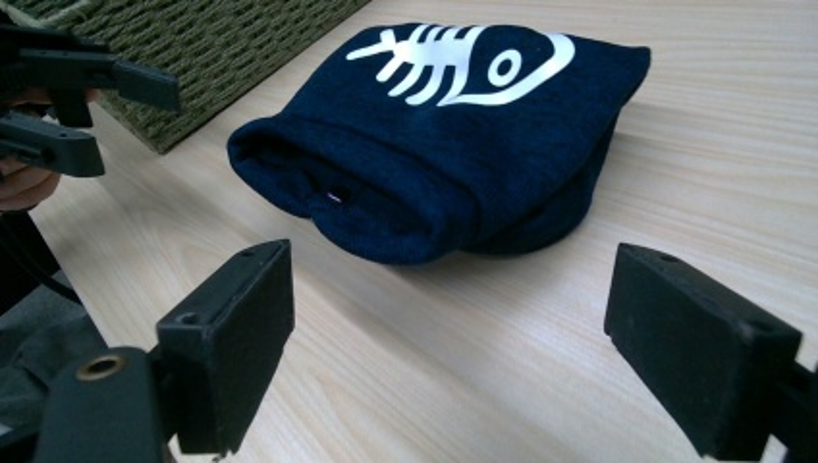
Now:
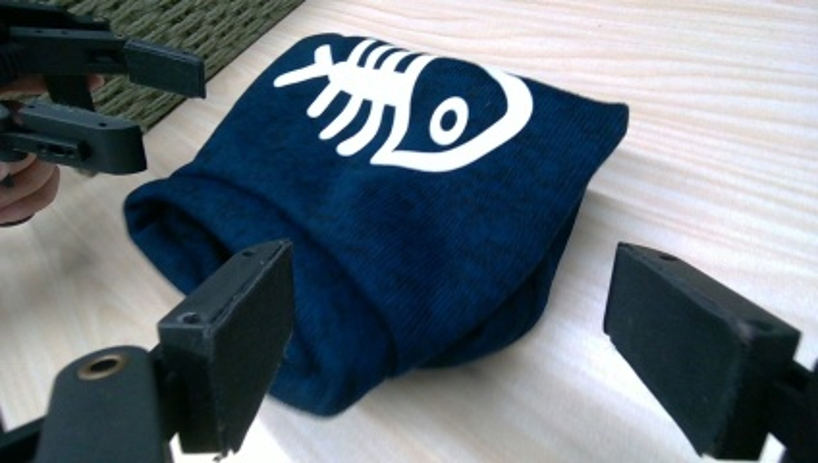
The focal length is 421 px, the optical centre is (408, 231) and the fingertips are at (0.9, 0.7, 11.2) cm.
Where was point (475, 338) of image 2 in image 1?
[538, 215]
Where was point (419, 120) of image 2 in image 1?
[478, 71]
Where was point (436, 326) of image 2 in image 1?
[511, 197]
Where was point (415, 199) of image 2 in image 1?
[482, 121]
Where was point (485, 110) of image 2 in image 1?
[536, 55]
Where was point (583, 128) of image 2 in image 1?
[617, 61]
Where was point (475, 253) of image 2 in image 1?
[536, 152]
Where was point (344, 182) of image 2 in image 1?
[418, 116]
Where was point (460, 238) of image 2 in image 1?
[522, 145]
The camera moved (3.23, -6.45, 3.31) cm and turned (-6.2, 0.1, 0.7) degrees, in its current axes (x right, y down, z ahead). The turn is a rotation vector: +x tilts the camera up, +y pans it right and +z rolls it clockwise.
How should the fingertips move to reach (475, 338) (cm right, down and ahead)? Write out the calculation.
In image 1: (538, 215)
Lens distortion: small
Without the rotation = (538, 215) rotated by (6.2, -0.1, -0.7) degrees = (538, 167)
Parallax in y = 167 - 338 = -171 px
Pixels from centre = 167 - 231 = -64 px
Depth = (focal length · move down - pixels from centre · move ahead) / parallax = (421 · (-6.45) - (-64) · 3.31) / (-171) = (-2715.45 - (-211.84)) / (-171) = -2503.61 / (-171) = 14.6 cm
Right of the camera = (x - centre x) · depth / focal length = (475 - 408) · 14.6 / 421 = 2.3 cm
Down from the camera = (y - centre y) · depth / focal length = (338 - 231) · 14.6 / 421 = 3.7 cm
Offset = (right, down, depth) - fingertips = (2.3, 3.7, 14.6) - (0.9, 0.7, 11.2) = (1.4, 3.0, 3.4) cm
Is that point where the fingertips would close? no
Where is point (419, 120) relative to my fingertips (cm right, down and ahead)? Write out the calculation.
In image 1: (478, 71)
Lens distortion: small
Without the rotation = (478, 71) rotated by (6.2, -0.1, -0.7) degrees = (478, 16)
Parallax in y = 16 - 120 = -104 px
Pixels from centre = 16 - 231 = -215 px
Depth = (focal length · move down - pixels from centre · move ahead) / parallax = (421 · (-6.45) - (-215) · 3.31) / (-104) = (-2715.45 - (-711.65)) / (-104) = -2003.8 / (-104) = 19.3 cm
Right of the camera = (x - centre x) · depth / focal length = (419 - 408) · 19.3 / 421 = 0.5 cm
Down from the camera = (y - centre y) · depth / focal length = (120 - 231) · 19.3 / 421 = -5.1 cm
Offset = (right, down, depth) - fingertips = (0.5, -5.1, 19.3) - (0.9, 0.7, 11.2) = (-0.4, -5.8, 8.1) cm
Is that point where the fingertips would close? no
